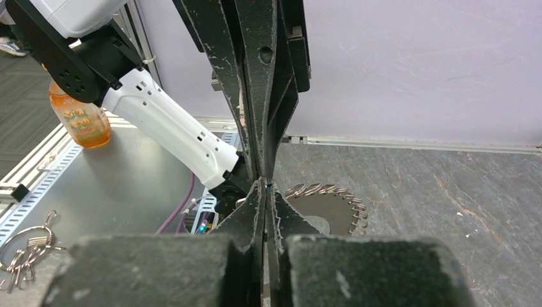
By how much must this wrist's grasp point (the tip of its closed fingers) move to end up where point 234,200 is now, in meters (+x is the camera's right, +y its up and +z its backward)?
(-0.051, -0.052, -0.265)

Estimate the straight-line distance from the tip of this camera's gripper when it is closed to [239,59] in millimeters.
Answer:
73

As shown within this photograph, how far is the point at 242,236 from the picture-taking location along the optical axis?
0.077 metres

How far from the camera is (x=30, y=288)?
44.0 centimetres

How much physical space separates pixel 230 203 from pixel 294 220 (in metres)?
0.345

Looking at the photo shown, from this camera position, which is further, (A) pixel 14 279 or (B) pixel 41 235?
(B) pixel 41 235

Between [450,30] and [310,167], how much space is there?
15.59 inches

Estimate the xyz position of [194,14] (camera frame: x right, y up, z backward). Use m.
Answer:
(-0.040, 0.074, -0.145)

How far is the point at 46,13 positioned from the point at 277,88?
28.1 cm

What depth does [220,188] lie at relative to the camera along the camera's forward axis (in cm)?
42.1

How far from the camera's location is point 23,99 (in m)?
2.242

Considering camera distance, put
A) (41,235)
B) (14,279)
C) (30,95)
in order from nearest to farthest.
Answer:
(14,279), (41,235), (30,95)

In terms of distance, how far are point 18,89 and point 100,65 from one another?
9.328 feet

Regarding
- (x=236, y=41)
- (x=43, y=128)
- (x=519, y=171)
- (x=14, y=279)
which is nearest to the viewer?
(x=236, y=41)

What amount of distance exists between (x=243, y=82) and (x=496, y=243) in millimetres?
567

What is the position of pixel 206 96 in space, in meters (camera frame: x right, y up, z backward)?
(-0.165, 0.150, -0.719)

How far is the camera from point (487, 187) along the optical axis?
577mm

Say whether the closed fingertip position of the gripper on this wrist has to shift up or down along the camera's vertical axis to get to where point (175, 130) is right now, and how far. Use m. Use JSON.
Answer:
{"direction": "up", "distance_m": 0.050}

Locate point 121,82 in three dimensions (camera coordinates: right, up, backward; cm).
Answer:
(-18.9, 9.1, -34.9)

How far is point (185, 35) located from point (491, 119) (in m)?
0.761

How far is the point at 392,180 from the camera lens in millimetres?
595

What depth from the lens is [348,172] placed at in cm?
61.3

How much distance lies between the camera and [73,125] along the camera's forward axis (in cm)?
62.0

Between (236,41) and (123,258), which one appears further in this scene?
(236,41)

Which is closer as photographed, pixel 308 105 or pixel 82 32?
pixel 82 32

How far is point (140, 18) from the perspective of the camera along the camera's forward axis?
591 mm

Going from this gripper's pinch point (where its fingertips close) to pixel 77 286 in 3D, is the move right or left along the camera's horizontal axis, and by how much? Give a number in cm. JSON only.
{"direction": "left", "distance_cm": 2.0}
